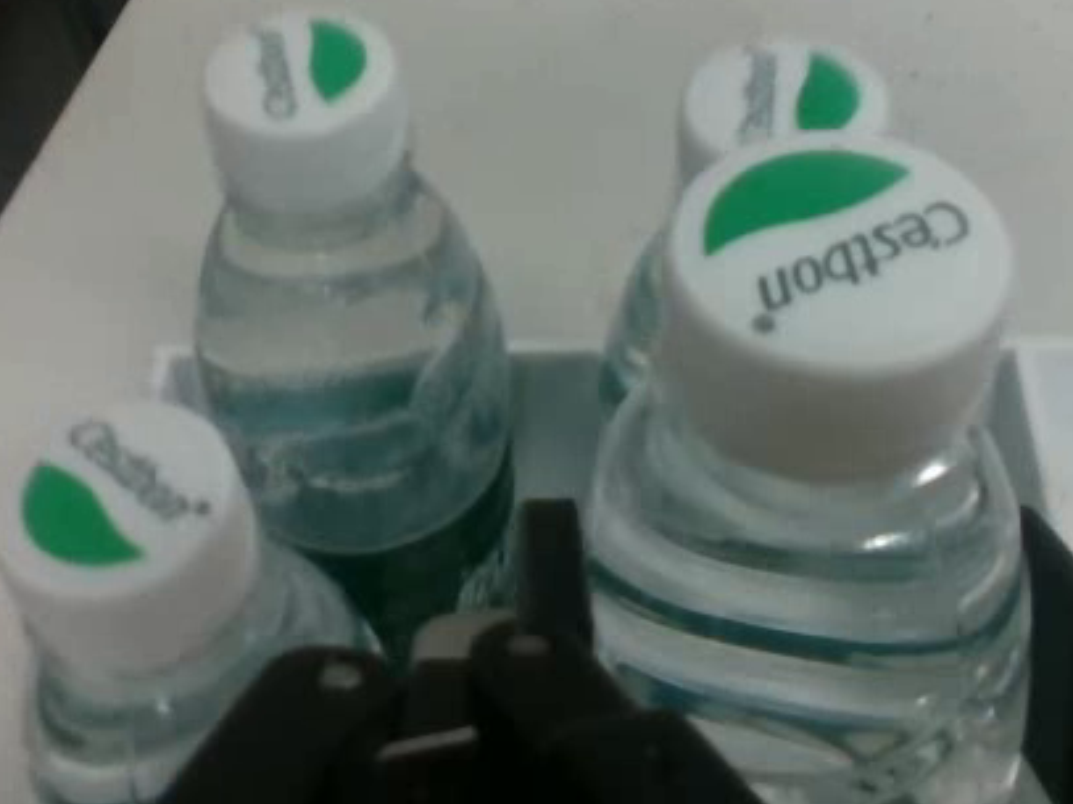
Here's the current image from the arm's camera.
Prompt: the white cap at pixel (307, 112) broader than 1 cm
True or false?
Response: true

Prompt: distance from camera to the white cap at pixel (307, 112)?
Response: That's 243 mm.

